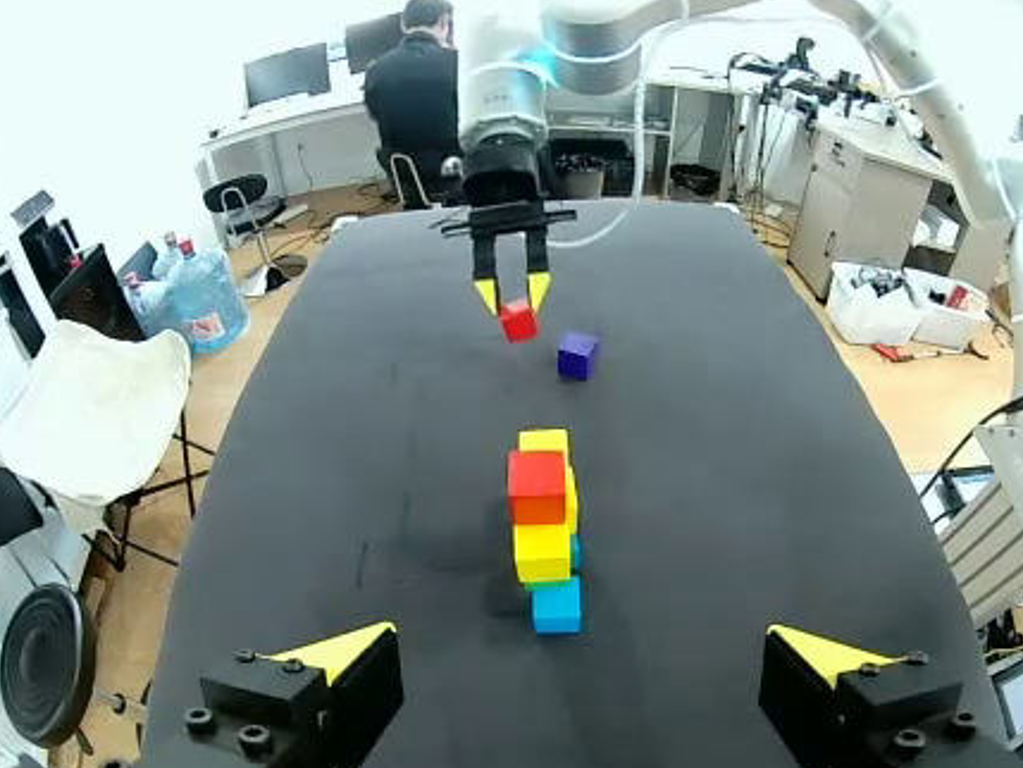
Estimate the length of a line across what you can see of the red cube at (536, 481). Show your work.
Actual size ≈ 3.9 cm
Opposite edges: (536, 451), (536, 523)
Size in pixels = 523 − 451 = 72 px
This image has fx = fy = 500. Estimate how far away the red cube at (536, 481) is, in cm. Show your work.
Distance = focal length × actual size ÷ size in pixels = 500 × 3.9 ÷ 72 = 27.1 cm
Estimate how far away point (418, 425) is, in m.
0.445
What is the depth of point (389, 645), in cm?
10.1
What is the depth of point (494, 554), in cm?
36.6
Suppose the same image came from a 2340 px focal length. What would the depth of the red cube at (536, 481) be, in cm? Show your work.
Distance = focal length × actual size ÷ size in pixels = 2340 × 3.9 ÷ 72 = 126.8 cm
